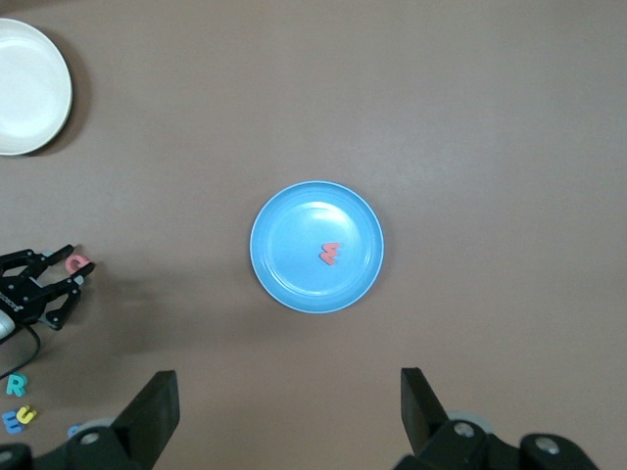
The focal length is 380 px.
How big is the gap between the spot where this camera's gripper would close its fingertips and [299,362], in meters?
0.457

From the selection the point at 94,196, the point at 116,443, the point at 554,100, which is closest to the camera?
the point at 116,443

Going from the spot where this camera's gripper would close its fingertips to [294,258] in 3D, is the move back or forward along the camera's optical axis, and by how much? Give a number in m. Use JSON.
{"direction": "forward", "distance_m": 0.414}

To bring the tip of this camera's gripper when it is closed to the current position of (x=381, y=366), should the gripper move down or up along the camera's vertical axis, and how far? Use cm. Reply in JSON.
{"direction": "down", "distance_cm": 14.5}

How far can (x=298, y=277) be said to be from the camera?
0.579 metres

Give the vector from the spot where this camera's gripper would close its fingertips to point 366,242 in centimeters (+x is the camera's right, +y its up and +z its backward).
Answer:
(8.7, 5.1, -40.4)

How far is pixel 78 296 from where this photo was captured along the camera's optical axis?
22.46 inches

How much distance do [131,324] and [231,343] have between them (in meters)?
0.165

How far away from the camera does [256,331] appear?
1.961ft

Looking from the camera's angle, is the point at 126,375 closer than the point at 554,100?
No

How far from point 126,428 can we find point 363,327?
502mm

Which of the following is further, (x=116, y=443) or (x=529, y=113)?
(x=529, y=113)

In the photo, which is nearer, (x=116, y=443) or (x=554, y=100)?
(x=116, y=443)

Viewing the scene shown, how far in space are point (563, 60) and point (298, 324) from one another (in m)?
0.557

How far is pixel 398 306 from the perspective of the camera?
1.920ft

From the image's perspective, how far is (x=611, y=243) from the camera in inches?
22.23

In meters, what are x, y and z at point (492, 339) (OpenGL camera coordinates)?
(0.273, -0.159, -0.583)

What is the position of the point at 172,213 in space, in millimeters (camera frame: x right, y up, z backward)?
(-222, 35, -590)

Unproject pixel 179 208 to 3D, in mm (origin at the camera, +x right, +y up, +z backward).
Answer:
(-211, 44, -588)

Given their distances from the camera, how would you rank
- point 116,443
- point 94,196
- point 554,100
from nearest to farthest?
point 116,443
point 554,100
point 94,196

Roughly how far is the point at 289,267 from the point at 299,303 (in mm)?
55

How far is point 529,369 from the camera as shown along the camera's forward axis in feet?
1.919

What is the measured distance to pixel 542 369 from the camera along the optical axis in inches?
22.99

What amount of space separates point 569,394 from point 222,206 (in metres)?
0.614

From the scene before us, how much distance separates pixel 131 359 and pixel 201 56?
491 millimetres

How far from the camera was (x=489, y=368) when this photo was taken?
58.7 centimetres

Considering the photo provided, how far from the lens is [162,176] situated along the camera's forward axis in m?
0.586
